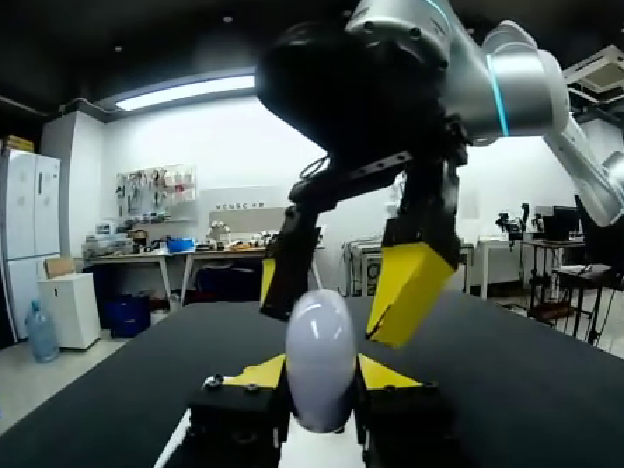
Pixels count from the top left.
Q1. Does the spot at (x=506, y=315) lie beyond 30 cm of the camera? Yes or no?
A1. Yes

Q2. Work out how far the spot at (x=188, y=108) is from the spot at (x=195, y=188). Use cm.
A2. 104.9 cm

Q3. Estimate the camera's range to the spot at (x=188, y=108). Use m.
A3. 3.174 m

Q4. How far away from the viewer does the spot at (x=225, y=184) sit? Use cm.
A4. 314.2 cm

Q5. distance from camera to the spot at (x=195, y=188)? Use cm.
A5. 311.8 cm

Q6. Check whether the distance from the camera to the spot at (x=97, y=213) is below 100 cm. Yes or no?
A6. No

